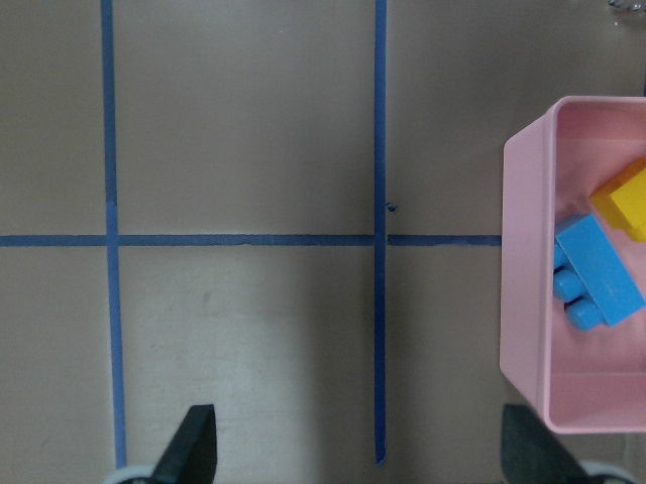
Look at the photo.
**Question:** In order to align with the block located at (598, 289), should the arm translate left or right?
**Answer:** The block located at (598, 289)? right.

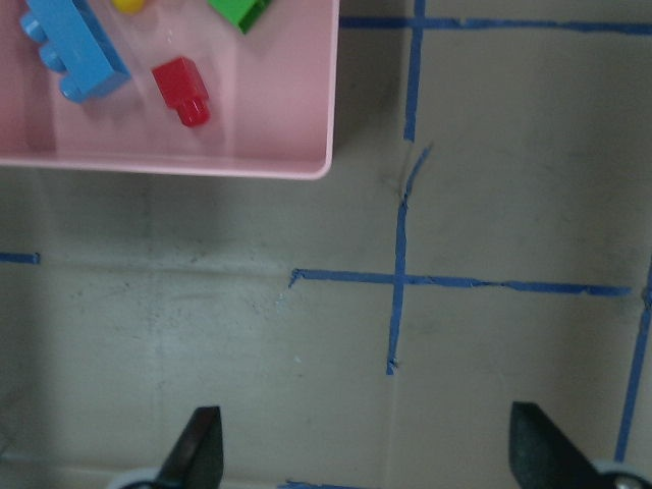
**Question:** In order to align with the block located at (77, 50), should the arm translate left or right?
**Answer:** The block located at (77, 50)? left.

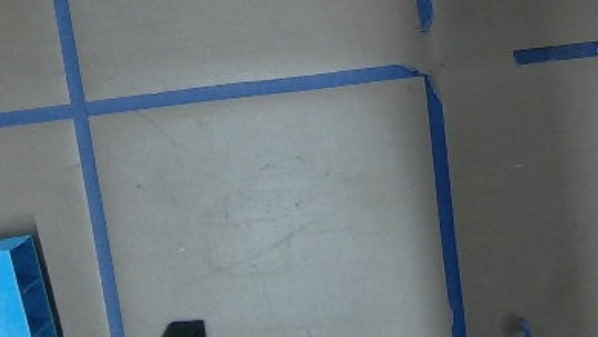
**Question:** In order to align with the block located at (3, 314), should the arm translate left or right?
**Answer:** The block located at (3, 314)? left.

